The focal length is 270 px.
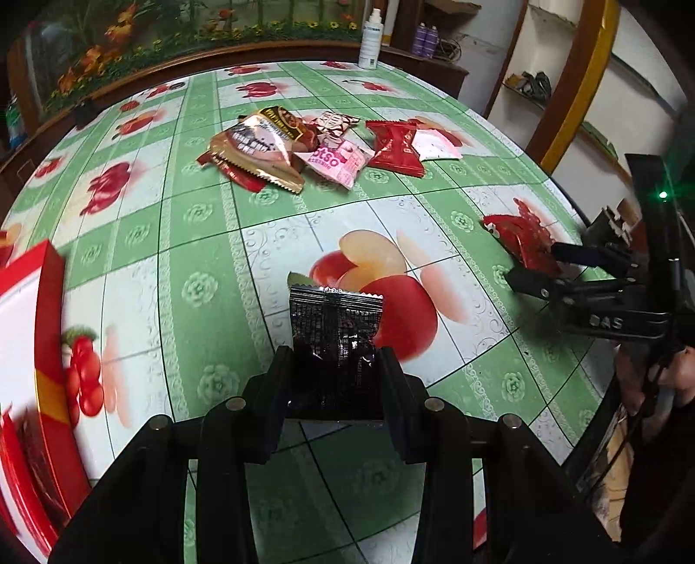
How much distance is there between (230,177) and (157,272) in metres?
0.10

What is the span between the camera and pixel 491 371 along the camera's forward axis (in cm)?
13.2

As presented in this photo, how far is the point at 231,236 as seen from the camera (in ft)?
0.54

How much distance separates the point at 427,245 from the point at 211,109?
335mm

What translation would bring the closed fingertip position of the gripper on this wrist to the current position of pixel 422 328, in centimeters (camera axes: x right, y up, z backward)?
(5.0, 1.0, -1.3)

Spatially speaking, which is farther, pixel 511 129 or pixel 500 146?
pixel 511 129

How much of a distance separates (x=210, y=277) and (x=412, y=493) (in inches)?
6.29

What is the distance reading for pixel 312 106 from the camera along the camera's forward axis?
0.29 meters

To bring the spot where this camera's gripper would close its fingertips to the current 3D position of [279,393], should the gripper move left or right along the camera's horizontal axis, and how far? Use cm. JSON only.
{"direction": "left", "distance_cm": 1.8}

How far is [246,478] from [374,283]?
4.90 inches

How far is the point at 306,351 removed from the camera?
109 millimetres

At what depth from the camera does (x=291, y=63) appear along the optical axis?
1.495 feet

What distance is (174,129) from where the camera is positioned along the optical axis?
24.8cm

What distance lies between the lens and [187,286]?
0.461 feet

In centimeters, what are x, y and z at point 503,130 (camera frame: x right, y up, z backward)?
(88.2, 80.5, -102.0)

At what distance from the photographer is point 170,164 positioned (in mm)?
205

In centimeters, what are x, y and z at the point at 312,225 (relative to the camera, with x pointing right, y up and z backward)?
(-1.5, 3.9, -17.5)

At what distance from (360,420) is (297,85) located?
46.7 centimetres

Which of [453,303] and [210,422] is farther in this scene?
[453,303]

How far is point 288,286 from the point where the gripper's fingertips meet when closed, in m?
0.05

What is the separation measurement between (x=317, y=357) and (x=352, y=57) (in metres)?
1.46

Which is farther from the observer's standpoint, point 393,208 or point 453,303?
point 393,208

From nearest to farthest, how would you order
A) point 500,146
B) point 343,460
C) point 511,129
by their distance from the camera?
point 343,460 → point 500,146 → point 511,129

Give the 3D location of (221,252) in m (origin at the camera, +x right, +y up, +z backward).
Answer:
(-0.071, 0.020, -0.156)

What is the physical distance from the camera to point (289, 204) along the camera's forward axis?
0.606 feet

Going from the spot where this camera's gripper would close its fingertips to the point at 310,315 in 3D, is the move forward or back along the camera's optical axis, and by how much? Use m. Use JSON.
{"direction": "back", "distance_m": 0.021}

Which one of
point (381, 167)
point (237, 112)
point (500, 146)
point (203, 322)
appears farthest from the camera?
point (500, 146)
